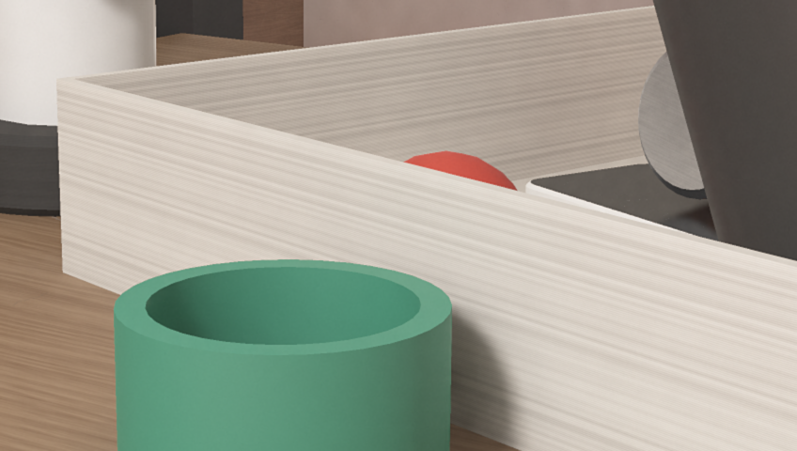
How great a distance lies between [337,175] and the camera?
61.2 centimetres

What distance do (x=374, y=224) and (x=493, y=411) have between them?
0.233ft

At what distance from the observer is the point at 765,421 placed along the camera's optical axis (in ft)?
1.63

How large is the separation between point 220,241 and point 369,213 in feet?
0.27

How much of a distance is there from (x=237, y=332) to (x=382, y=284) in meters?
0.05

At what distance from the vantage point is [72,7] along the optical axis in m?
0.84

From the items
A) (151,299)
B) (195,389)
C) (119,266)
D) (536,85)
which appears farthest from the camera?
(536,85)

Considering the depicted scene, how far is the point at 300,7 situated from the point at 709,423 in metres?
3.61

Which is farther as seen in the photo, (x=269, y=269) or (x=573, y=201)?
(x=573, y=201)

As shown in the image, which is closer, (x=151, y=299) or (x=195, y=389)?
(x=195, y=389)

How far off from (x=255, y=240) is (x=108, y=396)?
7.7 centimetres

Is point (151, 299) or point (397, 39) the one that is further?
point (397, 39)

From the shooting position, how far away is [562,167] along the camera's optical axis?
3.004ft

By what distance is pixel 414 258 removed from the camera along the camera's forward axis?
590mm

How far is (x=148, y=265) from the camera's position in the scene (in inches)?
27.65

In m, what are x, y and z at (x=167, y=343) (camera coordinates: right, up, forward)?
(-0.060, -0.030, 0.505)

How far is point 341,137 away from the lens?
82.2 cm

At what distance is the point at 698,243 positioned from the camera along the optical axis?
50.3 cm

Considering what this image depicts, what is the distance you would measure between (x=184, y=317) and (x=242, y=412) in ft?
0.24

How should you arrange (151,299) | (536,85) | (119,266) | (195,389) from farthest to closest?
1. (536,85)
2. (119,266)
3. (151,299)
4. (195,389)

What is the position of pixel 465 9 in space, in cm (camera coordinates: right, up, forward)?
(13.0, 41.7, 378.5)

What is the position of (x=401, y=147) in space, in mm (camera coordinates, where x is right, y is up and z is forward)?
(1, 34, 846)

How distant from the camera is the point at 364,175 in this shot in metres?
0.60
